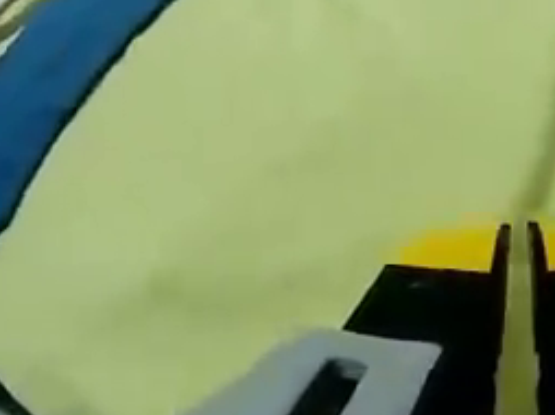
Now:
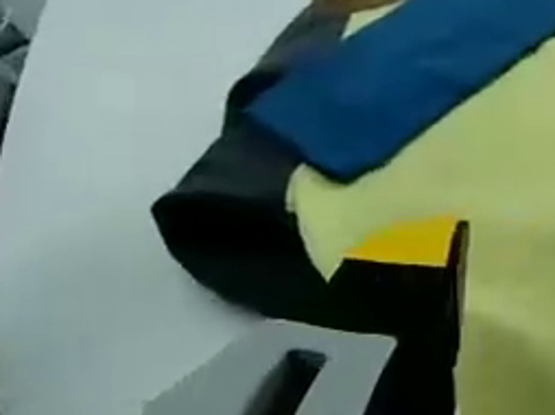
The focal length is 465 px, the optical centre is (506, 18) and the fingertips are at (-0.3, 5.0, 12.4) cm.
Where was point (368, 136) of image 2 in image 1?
out of view
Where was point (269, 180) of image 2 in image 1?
out of view
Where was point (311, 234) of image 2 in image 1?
out of view
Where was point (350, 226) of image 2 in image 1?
out of view
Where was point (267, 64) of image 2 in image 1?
out of view
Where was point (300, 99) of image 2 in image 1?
out of view
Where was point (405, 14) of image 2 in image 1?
[28, 36]
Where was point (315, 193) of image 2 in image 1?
out of view
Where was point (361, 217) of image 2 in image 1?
[6, 286]
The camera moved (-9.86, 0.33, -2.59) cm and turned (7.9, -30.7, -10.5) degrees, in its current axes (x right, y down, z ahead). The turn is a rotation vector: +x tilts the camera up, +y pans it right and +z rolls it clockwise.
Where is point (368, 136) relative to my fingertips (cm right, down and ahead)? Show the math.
In image 1: out of view, so can't triangulate
Estimated depth ≈ 22.7 cm
Right of the camera ≈ -7.1 cm
Down from the camera ≈ 6.1 cm
From the fingertips = (right, down, depth) - fingertips = (-7.1, 6.1, 22.7) - (-0.3, 5.0, 12.4) = (-6.8, 1.1, 10.3) cm
Would closing now pinch that exact spot? no
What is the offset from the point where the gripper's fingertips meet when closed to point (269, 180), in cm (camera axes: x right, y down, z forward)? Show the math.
In image 1: out of view, so can't triangulate
Estimated depth ≈ 19.1 cm
Right of the camera ≈ -11.3 cm
Down from the camera ≈ 7.7 cm
From the fingertips = (right, down, depth) - fingertips = (-11.3, 7.7, 19.1) - (-0.3, 5.0, 12.4) = (-11.0, 2.7, 6.7) cm
Would closing now pinch that exact spot? no
